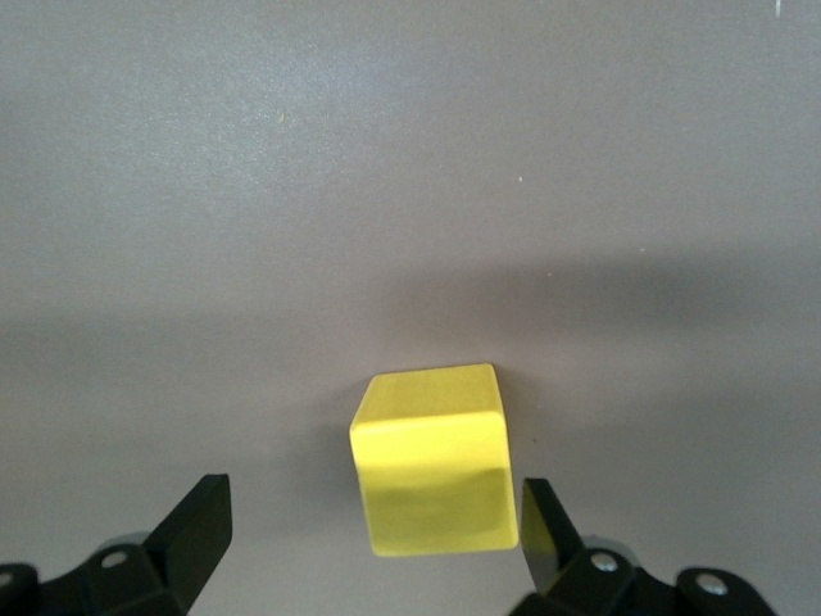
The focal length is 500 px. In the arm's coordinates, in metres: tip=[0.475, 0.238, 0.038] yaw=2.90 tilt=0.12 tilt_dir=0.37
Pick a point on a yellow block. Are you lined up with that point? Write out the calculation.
Yellow block: pixel (436, 463)
Going straight down, the gripper lands at: (381, 490)
Gap right in the picture ≈ 0.019 m
Gap up in the picture ≈ 0.016 m
Picture right, in the arm's axes = (cos(yaw), sin(yaw)) = (cos(2.90), sin(2.90)) = (-0.971, 0.239)
Picture up, in the arm's axes = (-sin(yaw), cos(yaw)) = (-0.239, -0.971)
Move = gap right × picture right + gap up × picture up = 0.019 × (-0.971, 0.239) + 0.016 × (-0.239, -0.971) = (-0.022, -0.011) m
New position = tip + move = (0.475, 0.238) + (-0.022, -0.011) = (0.453, 0.227) m
Length of the move = √((-0.022)² + (-0.011)²) = 0.025 m
Lined up (within 0.02 m)? 0.025 ≥ 0.02, so no
